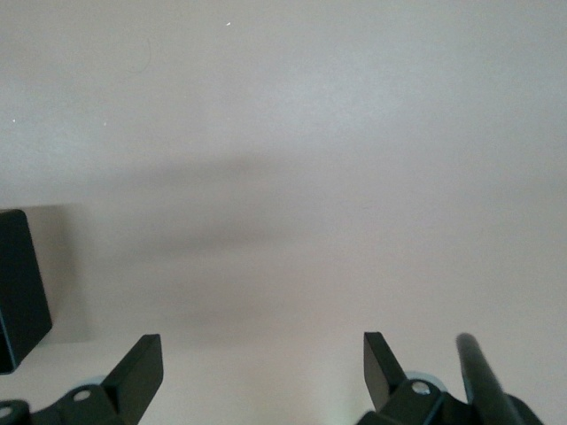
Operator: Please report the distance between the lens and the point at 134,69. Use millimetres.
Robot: 510 millimetres
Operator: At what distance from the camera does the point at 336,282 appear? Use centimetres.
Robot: 59.5 centimetres
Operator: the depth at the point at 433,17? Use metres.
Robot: 0.496 metres
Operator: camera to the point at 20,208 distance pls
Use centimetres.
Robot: 55.7 centimetres
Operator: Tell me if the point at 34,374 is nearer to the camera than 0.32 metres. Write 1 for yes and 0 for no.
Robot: 0
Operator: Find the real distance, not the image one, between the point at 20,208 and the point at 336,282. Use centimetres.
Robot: 53.9 centimetres
